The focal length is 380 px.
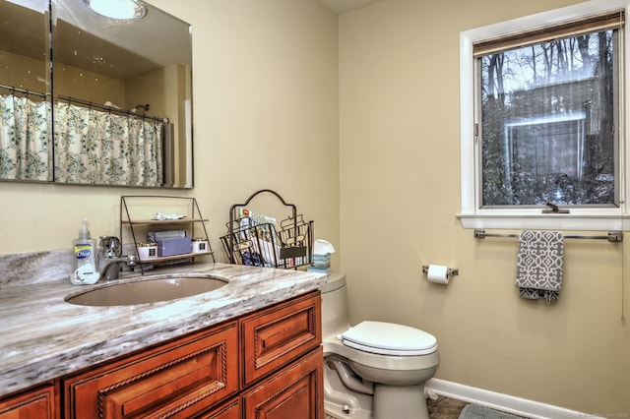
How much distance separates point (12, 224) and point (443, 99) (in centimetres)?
203

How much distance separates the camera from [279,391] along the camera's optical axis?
38.6 inches

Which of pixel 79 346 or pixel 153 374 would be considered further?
pixel 153 374

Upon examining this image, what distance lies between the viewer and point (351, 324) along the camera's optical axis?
2.48m

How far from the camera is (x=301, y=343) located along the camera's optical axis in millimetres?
1080

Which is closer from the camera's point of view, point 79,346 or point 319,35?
point 79,346

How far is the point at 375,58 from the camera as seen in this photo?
2381 millimetres

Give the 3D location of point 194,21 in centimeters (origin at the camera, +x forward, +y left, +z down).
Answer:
(154, 49, -77)

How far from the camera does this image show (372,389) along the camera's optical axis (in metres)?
1.88

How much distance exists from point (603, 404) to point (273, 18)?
251cm

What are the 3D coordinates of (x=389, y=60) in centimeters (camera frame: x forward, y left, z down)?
(233, -46, -92)

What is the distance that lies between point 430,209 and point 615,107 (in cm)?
100

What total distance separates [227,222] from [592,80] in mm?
1920

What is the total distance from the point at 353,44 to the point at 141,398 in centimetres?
237

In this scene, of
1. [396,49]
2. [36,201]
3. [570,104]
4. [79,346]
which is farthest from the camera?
[396,49]

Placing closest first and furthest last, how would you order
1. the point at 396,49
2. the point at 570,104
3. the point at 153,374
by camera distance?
the point at 153,374 → the point at 570,104 → the point at 396,49

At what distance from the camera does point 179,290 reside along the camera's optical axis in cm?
118

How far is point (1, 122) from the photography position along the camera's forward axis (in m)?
1.00

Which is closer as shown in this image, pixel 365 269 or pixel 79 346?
pixel 79 346

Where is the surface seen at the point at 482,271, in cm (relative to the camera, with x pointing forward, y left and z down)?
(206, -92, 34)

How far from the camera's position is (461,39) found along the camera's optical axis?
210 cm

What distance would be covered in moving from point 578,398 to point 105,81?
247 centimetres

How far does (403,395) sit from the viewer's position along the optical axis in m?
1.74
